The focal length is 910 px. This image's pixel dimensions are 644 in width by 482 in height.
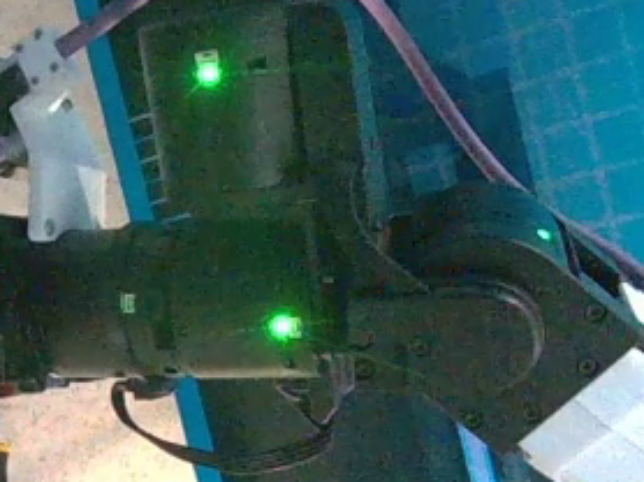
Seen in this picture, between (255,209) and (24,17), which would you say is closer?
(255,209)

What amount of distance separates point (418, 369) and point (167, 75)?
4.63 inches

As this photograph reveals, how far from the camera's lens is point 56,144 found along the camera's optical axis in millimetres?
333

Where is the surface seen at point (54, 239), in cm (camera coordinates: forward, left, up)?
(32.3, 9.8, 0.1)

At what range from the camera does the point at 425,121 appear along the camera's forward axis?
0.721 meters

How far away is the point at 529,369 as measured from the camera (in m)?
0.277

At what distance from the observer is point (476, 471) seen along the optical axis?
72.4 centimetres

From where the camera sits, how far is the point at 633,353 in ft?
0.937

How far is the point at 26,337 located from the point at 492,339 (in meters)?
0.159

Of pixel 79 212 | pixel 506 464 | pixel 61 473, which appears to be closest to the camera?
pixel 79 212

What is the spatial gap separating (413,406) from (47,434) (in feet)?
1.048

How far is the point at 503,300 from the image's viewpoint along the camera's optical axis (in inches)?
10.65

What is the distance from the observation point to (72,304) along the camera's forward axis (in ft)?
1.019

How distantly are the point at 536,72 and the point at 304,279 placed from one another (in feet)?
1.511

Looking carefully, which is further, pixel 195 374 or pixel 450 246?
pixel 195 374

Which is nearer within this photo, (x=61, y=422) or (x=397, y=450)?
(x=61, y=422)

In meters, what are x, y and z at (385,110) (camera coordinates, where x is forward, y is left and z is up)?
(0.727, -0.046, 0.099)

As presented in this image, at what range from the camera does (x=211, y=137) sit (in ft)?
0.925

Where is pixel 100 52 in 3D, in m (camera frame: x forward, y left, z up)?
(0.750, 0.184, 0.157)

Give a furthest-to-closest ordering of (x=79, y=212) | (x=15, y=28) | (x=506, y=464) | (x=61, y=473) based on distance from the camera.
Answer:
1. (x=506, y=464)
2. (x=15, y=28)
3. (x=61, y=473)
4. (x=79, y=212)

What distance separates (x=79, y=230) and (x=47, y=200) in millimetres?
16

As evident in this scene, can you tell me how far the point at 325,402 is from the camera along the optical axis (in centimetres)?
31.3

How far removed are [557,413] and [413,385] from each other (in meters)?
0.045
